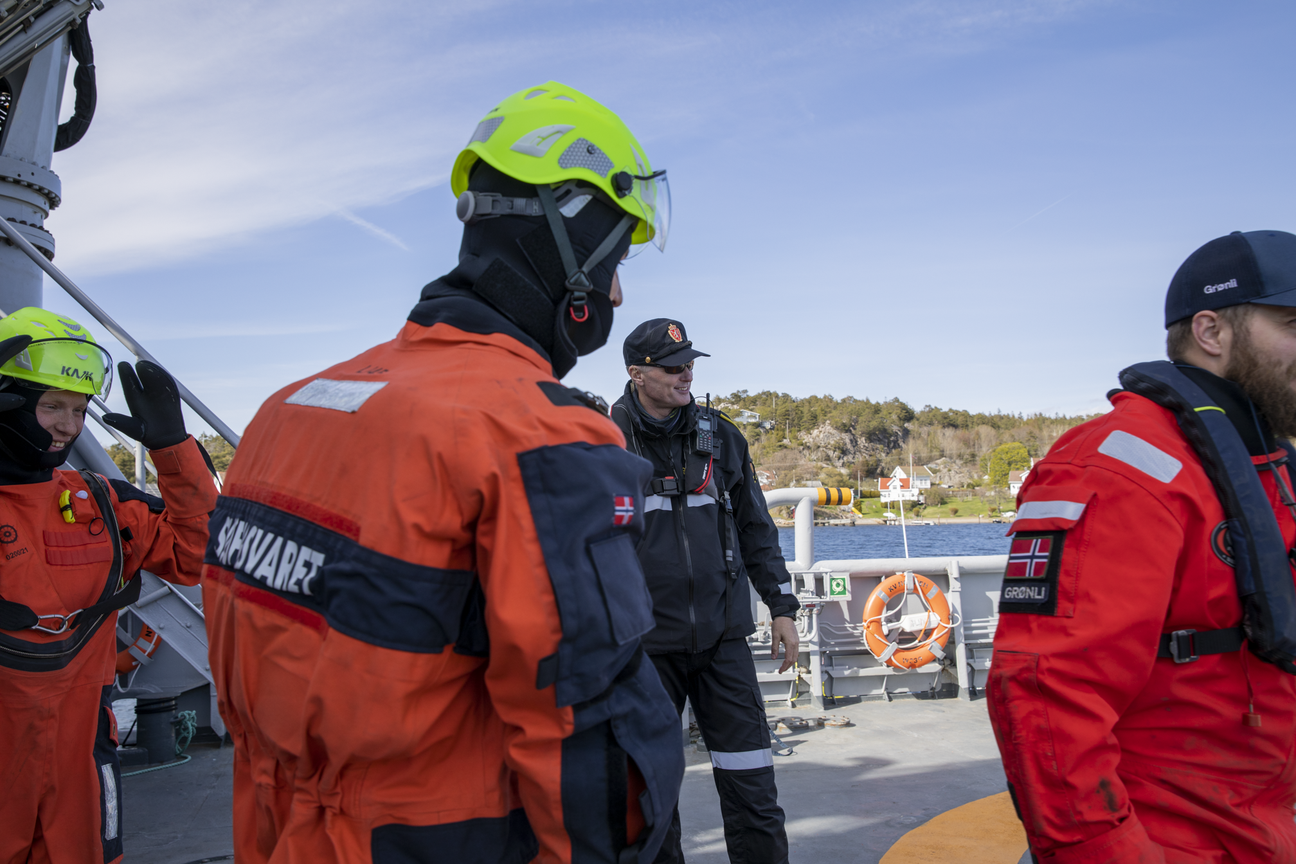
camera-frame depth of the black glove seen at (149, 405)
about 2.42 metres
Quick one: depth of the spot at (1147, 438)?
about 1.66 metres
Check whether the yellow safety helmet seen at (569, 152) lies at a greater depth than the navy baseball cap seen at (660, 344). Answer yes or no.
no
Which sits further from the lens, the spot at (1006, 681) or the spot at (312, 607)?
the spot at (1006, 681)
